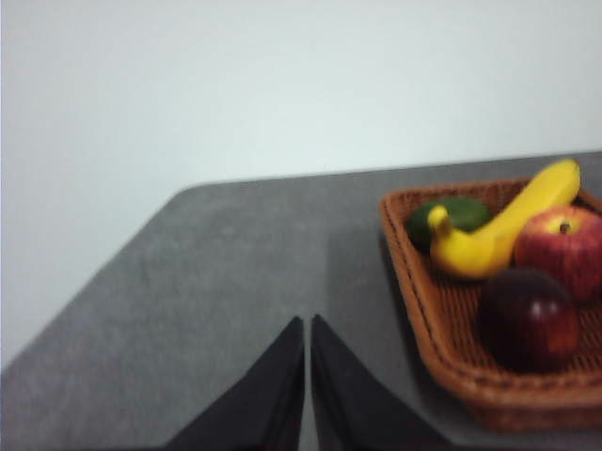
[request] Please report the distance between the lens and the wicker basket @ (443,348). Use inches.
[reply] 9.3 in
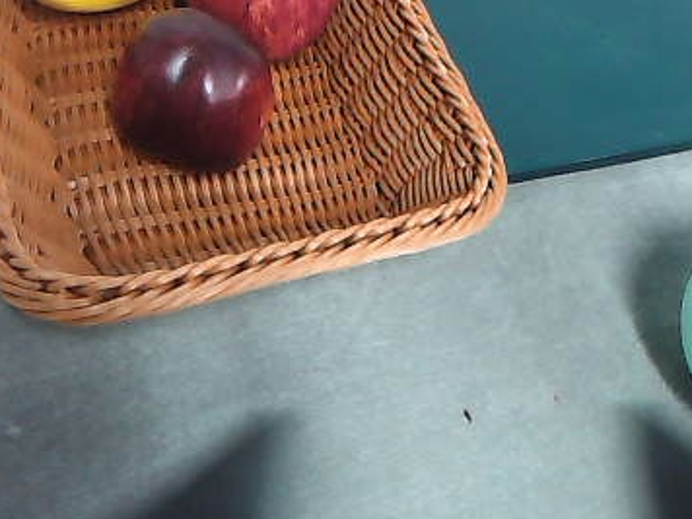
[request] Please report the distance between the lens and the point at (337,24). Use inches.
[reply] 16.9 in
